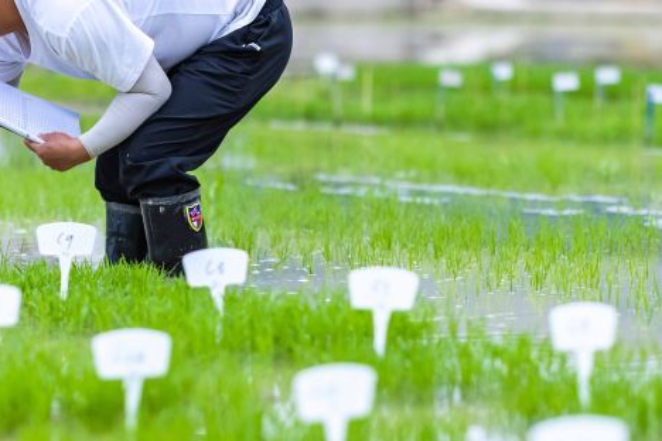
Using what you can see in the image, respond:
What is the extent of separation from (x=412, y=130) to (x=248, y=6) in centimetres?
548

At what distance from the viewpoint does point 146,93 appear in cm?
458

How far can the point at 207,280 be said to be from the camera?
4228mm

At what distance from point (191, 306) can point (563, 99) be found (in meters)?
6.95

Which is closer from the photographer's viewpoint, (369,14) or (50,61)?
(50,61)

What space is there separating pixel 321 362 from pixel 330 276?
143cm

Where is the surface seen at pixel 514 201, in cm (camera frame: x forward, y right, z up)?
(712, 68, 7)

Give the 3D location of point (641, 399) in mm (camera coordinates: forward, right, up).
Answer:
(3505, 570, -329)

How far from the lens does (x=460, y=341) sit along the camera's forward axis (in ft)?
13.8

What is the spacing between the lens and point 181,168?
188 inches

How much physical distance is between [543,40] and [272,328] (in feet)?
55.4

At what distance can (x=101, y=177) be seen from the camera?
5.05 meters

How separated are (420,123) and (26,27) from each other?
20.4ft

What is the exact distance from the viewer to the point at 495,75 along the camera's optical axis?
10.6 m

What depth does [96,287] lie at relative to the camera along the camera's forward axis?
185 inches

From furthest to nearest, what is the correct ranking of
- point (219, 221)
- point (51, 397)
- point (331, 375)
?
point (219, 221)
point (51, 397)
point (331, 375)

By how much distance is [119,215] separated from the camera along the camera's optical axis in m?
5.10

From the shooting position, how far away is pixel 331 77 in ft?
44.4

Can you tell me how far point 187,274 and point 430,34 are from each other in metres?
18.3

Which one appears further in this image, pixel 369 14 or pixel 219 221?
pixel 369 14

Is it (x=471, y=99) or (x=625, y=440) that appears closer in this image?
(x=625, y=440)

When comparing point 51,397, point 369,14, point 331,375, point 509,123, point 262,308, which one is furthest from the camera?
point 369,14

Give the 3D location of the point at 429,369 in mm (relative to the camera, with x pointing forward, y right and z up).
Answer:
(3856, 199, -302)
